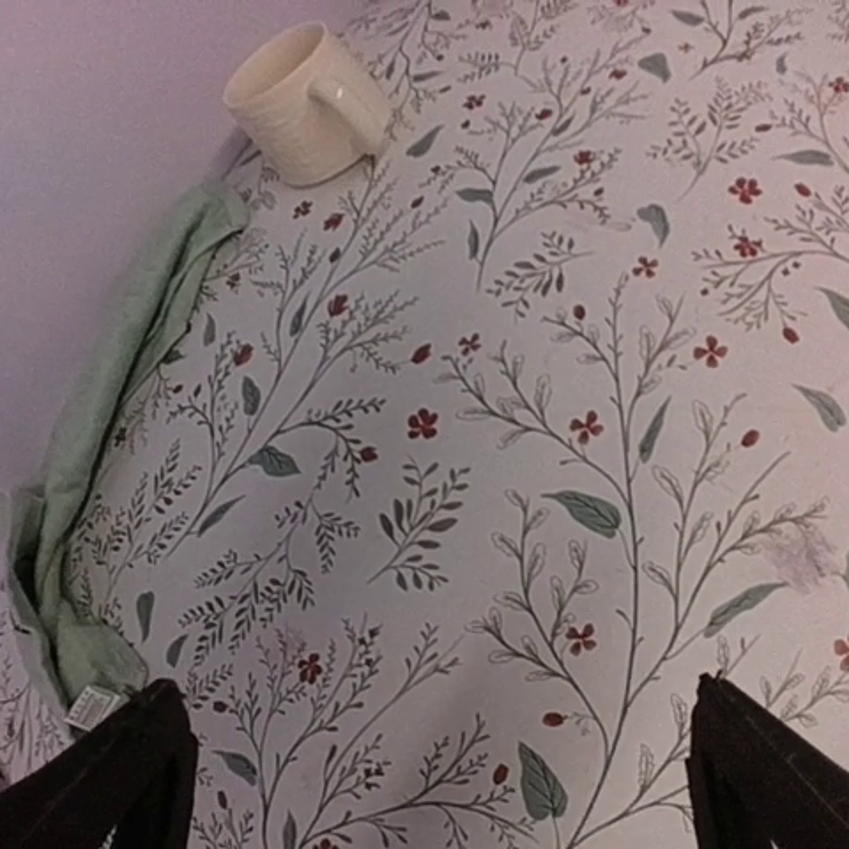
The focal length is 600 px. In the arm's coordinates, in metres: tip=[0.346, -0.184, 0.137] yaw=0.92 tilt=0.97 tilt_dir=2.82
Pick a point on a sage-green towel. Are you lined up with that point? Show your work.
Sage-green towel: pixel (73, 653)
Going straight down, the gripper lands at: (596, 697)
Gap right in the image: about -0.311 m
Gap up in the image: about 0.009 m
Image right, in the arm's axes = (cos(yaw), sin(yaw)) = (cos(0.92), sin(0.92)) = (0.606, 0.796)
Image up, in the arm's axes = (-sin(yaw), cos(yaw)) = (-0.796, 0.606)
Move = gap right * image right + gap up * image up = -0.311 * (0.606, 0.796) + 0.009 * (-0.796, 0.606) = (-0.196, -0.242) m
New position = tip + move = (0.346, -0.184) + (-0.196, -0.242) = (0.150, -0.426) m
Length of the move = sqrt((-0.196)^2 + (-0.242)^2) = 0.311 m
Lined up (within 0.02 m)? 0.311 >= 0.02, so no
